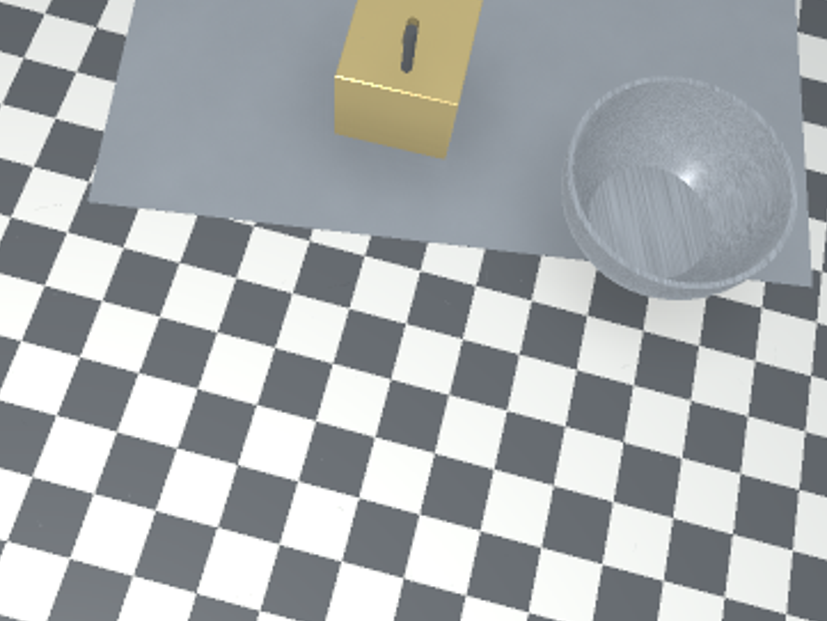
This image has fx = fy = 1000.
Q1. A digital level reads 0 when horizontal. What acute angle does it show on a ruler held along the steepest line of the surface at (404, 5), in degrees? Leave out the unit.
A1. 1

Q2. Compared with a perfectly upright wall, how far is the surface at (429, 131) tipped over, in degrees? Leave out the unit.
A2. 0

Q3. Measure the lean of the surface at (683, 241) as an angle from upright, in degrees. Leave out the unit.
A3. 90

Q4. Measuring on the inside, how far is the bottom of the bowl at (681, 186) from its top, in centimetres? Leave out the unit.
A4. 5.2

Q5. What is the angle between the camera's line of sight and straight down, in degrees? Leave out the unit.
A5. 19

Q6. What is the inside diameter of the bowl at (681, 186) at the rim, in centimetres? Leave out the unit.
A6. 10.4

